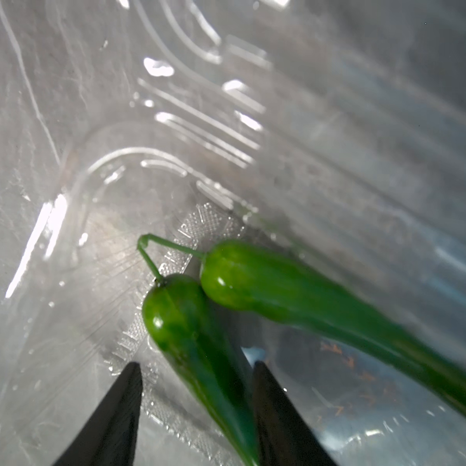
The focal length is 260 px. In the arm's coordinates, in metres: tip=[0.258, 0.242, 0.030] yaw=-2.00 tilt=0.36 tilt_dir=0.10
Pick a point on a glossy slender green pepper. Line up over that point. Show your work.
Glossy slender green pepper: pixel (178, 319)
Where the gripper would land: (197, 376)
Offset right in the image ≈ -0.006 m
Offset up in the image ≈ 0.022 m
Image right, in the arm's axes = (cos(yaw), sin(yaw)) = (cos(-2.00), sin(-2.00)) = (-0.416, -0.909)
Image up, in the arm's axes = (-sin(yaw), cos(yaw)) = (0.909, -0.416)
Move = offset right · image right + offset up · image up = -0.006 · (-0.416, -0.909) + 0.022 · (0.909, -0.416) = (0.022, -0.004) m
Goal = tip + move = (0.258, 0.242) + (0.022, -0.004) = (0.280, 0.238) m
Distance to move = √(0.022² + (-0.004)²) = 0.022 m
Lined up before moving (within 0.02 m)? 0.022 ≥ 0.02, so no
